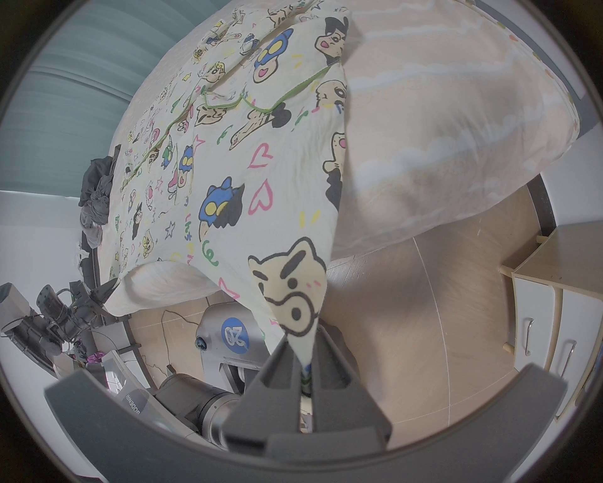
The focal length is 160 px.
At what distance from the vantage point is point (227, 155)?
0.402 ft

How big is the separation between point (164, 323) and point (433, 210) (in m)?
1.572

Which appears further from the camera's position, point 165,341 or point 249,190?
point 165,341

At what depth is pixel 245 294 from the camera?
102mm

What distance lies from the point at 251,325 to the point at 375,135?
0.412m

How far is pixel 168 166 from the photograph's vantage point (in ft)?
0.556

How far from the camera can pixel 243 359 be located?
344 mm

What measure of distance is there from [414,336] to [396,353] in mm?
85

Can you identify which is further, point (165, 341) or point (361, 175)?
point (165, 341)

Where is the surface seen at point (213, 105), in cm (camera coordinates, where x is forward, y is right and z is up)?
(13.2, -9.7, 14.9)

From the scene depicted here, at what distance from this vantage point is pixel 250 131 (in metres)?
0.112

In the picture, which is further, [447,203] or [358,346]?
[358,346]

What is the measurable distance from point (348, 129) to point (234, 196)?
0.093 meters

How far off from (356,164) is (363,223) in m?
0.051

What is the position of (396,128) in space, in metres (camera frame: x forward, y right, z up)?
(0.092, 0.069, 0.082)

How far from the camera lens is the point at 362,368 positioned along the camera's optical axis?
47.3 cm

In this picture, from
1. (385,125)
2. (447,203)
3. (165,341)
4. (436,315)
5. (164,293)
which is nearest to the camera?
(385,125)

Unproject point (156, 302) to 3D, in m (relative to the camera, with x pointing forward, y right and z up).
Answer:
(0.326, -0.384, -0.160)

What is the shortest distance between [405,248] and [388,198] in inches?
16.84

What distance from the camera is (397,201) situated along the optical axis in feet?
0.384

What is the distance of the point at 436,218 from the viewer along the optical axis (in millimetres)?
147

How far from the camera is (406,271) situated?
450mm

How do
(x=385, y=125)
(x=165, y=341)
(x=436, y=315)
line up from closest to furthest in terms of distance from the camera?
(x=385, y=125) < (x=436, y=315) < (x=165, y=341)
